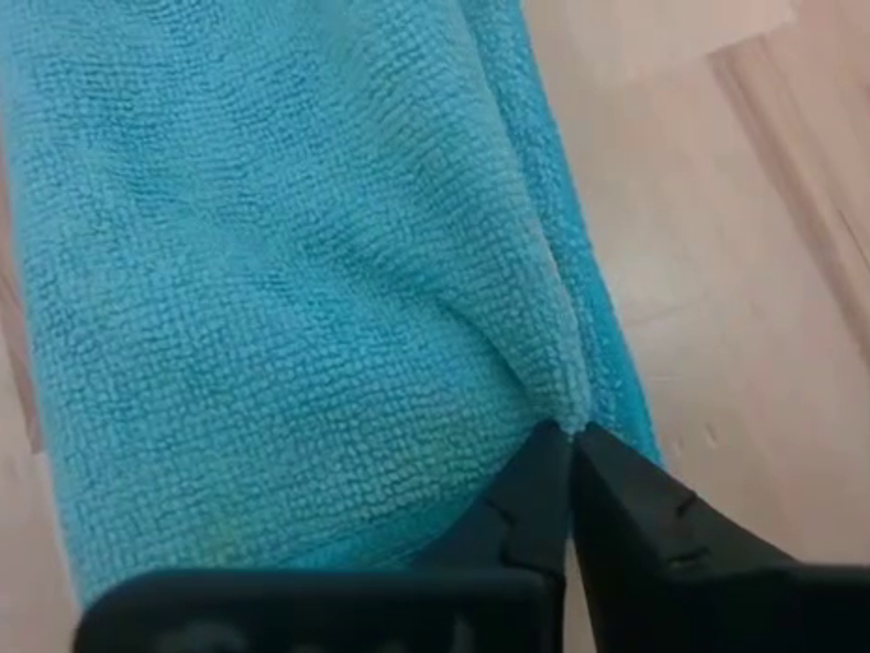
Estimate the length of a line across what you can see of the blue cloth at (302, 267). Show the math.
Real size ≈ 10.1 cm
Edges: (24, 304), (584, 230)
Size in pixels = sqrt((584 - 24)^2 + (304 - 230)^2) = 565 px
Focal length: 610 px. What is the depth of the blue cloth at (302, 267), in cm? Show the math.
Depth = focal length * real size / size in pixels = 610 * 10.1 / 565 = 10.9 cm
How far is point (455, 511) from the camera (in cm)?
10.4
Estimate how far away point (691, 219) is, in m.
0.114
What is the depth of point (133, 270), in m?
0.108
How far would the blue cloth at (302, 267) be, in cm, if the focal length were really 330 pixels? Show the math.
Depth = focal length * real size / size in pixels = 330 * 10.1 / 565 = 5.9 cm
